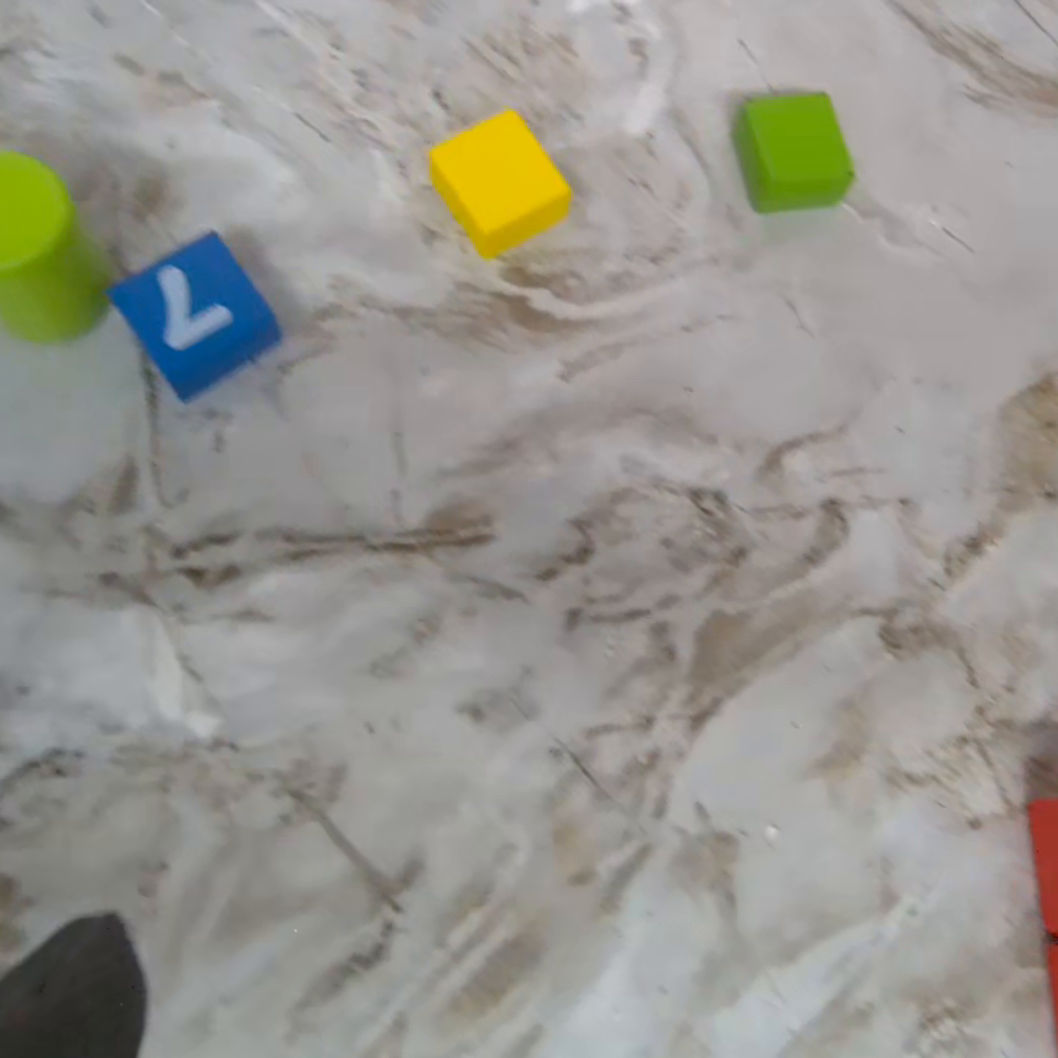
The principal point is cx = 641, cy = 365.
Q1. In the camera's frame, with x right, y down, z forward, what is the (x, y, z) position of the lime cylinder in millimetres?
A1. (-142, -39, 221)

